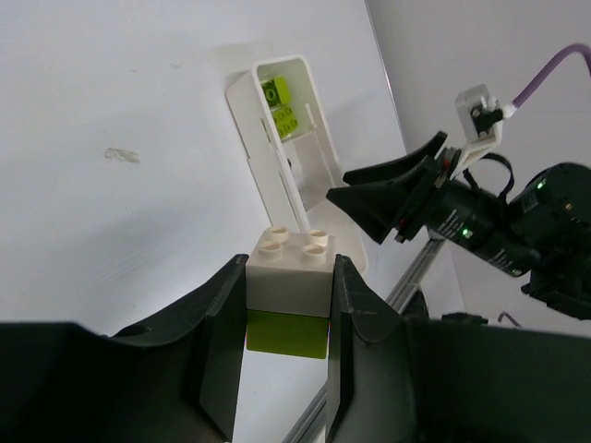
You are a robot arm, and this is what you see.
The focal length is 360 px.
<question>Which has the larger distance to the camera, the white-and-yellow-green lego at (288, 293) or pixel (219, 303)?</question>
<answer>The white-and-yellow-green lego at (288, 293) is farther.</answer>
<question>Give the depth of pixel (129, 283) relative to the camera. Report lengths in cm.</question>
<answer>Roughly 32 cm from the viewpoint.</answer>
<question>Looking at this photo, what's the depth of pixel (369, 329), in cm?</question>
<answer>Maybe 7 cm.</answer>
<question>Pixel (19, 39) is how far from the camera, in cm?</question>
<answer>Depth: 27 cm.</answer>
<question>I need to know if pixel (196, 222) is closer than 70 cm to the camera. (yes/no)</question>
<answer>yes</answer>
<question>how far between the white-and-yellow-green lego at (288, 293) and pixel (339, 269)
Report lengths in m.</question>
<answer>It comes to 0.02 m.</answer>
